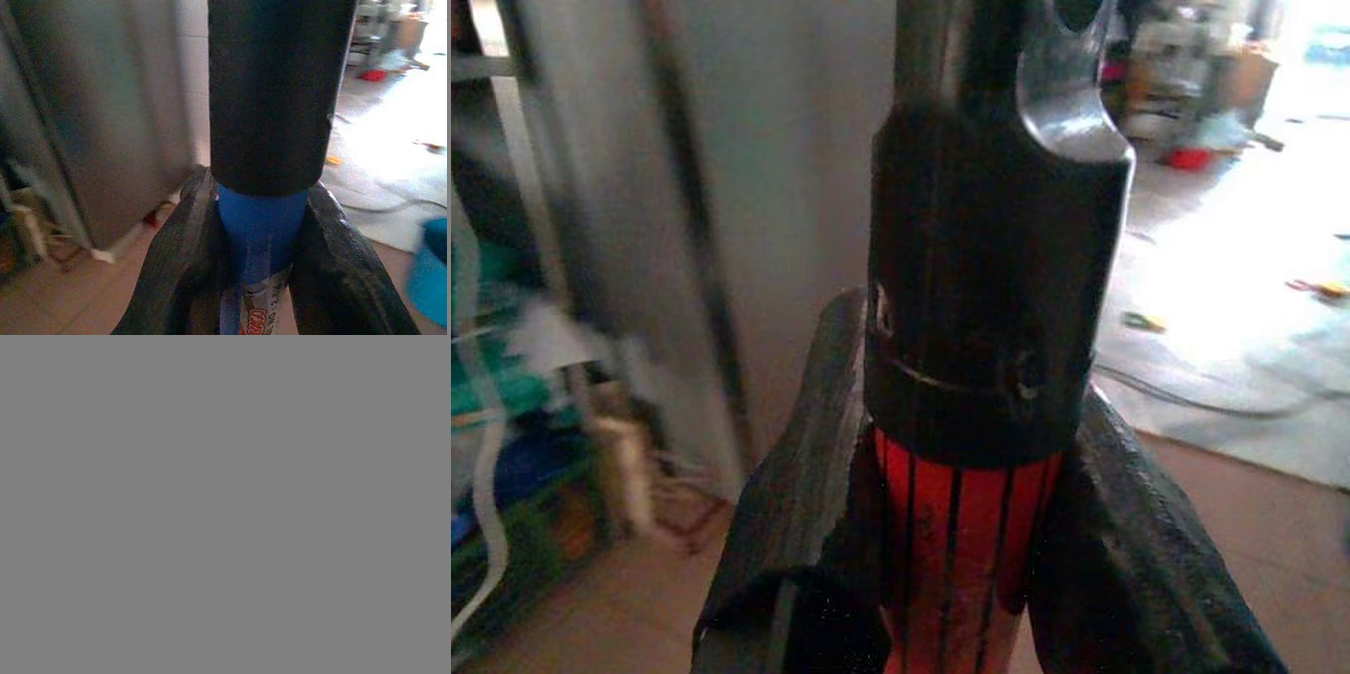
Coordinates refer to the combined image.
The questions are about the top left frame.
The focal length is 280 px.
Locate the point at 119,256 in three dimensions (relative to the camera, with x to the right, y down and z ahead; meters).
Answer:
(-0.395, 0.348, 1.064)

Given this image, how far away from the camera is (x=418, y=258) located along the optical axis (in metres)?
0.878

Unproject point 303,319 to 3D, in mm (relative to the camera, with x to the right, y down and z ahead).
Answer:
(20, 39, 71)

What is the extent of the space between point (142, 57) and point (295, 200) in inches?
38.86

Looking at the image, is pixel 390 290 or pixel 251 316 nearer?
pixel 390 290

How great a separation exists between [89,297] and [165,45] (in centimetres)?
90.8

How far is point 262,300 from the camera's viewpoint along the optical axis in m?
0.078

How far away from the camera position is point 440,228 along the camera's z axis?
34.86 inches

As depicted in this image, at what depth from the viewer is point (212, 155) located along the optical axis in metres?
0.063

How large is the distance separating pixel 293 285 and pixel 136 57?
38.17 inches

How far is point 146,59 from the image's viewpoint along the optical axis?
3.102ft

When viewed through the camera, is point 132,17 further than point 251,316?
Yes

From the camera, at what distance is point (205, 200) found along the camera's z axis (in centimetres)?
6.9

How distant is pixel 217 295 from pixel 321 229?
0.091 feet

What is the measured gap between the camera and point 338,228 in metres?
0.063

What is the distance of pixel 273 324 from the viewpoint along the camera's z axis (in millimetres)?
86
